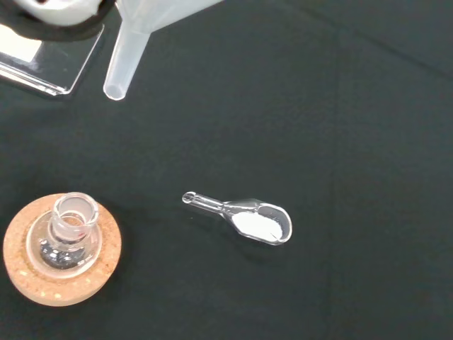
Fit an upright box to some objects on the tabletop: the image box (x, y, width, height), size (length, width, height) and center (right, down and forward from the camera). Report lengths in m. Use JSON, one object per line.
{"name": "glass weighing scoop", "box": [182, 192, 110, 54], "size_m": [0.105, 0.030, 0.025], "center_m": [0.011, 0.042, 0.396]}

